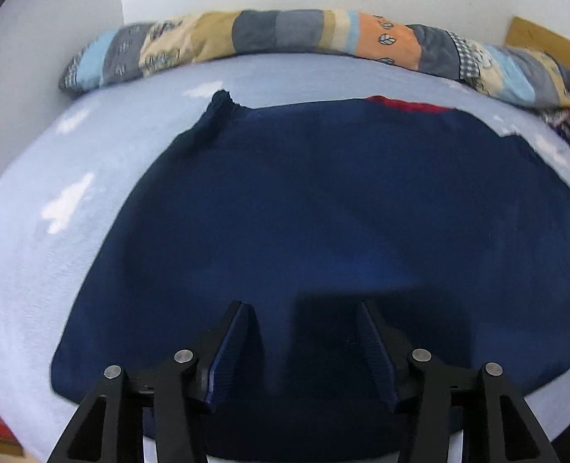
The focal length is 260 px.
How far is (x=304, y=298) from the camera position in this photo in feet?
0.429

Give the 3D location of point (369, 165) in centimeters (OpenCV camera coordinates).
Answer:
(6.9, -5.5, 20.0)

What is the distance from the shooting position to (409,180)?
19.1cm

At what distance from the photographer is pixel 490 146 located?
23.5 cm

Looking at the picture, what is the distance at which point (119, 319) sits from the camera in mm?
115

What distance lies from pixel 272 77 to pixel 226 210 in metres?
0.378

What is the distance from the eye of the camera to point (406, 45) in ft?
1.579

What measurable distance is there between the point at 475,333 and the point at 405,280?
5.5 centimetres

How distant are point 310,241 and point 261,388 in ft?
0.282

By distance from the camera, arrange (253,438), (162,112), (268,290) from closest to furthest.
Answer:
(253,438), (268,290), (162,112)

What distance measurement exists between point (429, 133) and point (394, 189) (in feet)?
0.394

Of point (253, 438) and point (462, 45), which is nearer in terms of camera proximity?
point (253, 438)

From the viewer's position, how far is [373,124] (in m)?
0.241

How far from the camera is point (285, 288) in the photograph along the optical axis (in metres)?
0.135

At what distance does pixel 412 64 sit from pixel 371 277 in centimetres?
64.5

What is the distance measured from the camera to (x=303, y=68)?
458mm

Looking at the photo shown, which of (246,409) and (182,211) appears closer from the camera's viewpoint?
(246,409)

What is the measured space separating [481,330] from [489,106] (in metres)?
0.549

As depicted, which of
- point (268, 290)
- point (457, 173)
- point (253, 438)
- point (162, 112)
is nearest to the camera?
point (253, 438)

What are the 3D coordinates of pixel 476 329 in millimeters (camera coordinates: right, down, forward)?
(109, 56, 112)

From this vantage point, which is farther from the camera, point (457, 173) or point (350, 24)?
point (350, 24)

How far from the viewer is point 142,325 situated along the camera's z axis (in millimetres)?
116

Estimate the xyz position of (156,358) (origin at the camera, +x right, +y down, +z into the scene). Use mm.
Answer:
(-65, 62, 107)
